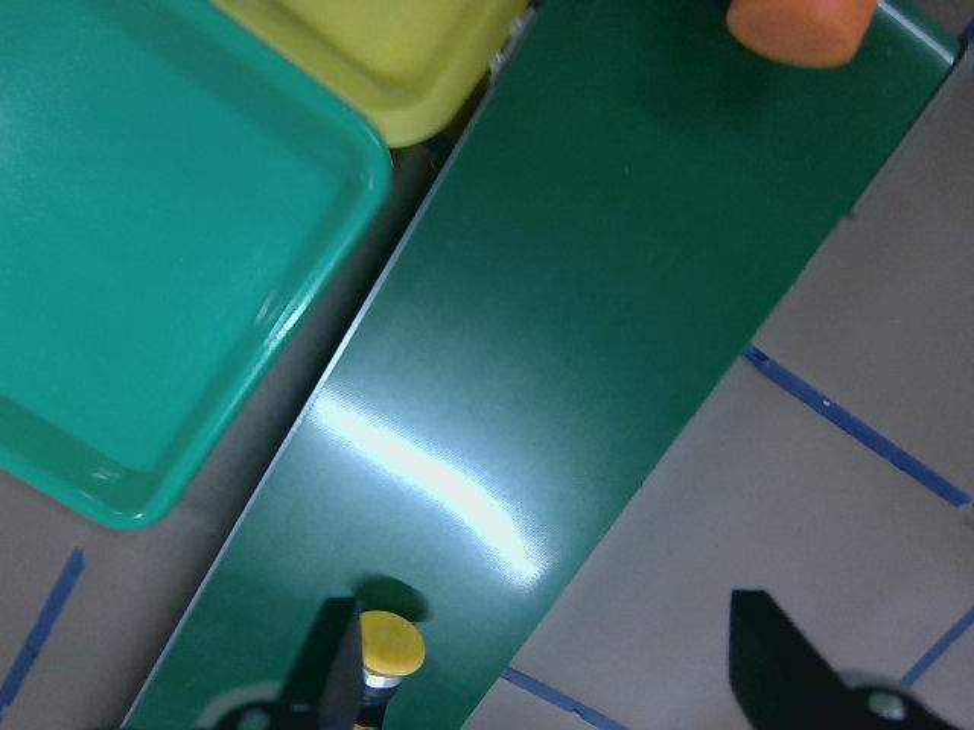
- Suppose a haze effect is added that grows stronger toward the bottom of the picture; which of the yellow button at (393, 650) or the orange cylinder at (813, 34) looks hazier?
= the yellow button
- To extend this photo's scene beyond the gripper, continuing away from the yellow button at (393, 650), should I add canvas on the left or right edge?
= right
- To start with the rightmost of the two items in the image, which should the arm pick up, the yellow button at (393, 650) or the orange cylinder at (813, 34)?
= the orange cylinder
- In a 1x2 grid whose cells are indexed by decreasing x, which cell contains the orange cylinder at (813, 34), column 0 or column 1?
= column 0
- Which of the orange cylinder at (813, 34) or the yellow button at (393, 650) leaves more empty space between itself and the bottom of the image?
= the orange cylinder
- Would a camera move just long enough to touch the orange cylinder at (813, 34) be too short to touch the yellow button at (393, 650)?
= yes
